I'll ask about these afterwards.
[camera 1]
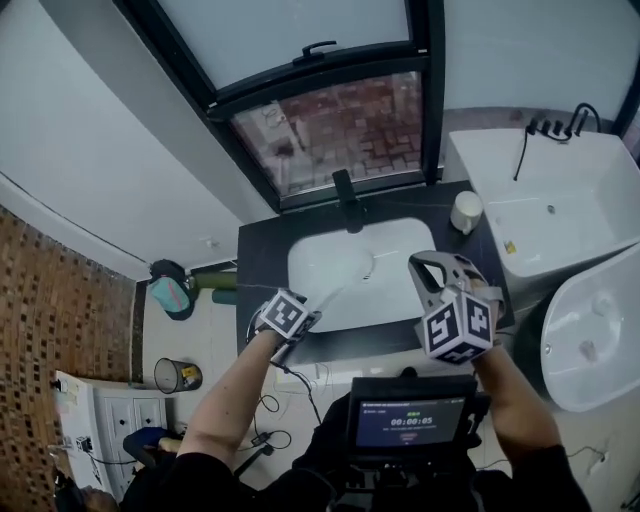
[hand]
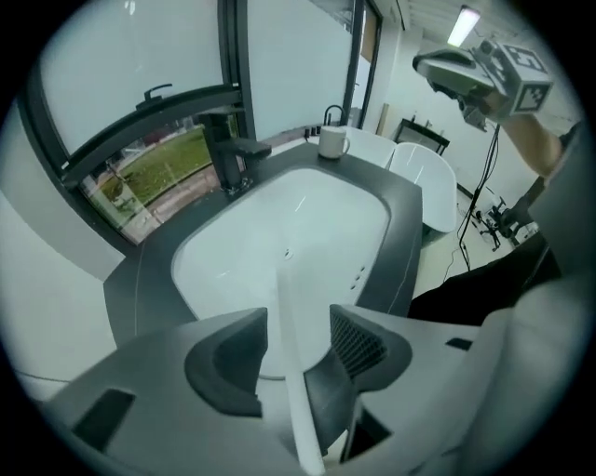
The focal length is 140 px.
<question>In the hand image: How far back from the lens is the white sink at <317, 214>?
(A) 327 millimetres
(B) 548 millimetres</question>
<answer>A</answer>
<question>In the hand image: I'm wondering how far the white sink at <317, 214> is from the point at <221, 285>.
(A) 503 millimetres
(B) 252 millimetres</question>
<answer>B</answer>
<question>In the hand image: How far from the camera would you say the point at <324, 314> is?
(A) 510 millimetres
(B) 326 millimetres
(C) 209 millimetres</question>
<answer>C</answer>
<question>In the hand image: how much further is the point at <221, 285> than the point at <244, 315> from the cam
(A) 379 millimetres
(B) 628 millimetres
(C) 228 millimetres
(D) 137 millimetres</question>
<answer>D</answer>
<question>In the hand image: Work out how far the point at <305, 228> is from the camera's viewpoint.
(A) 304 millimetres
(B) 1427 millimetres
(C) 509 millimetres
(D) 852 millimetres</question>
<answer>A</answer>
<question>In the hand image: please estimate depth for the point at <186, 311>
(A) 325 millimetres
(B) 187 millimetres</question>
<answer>B</answer>
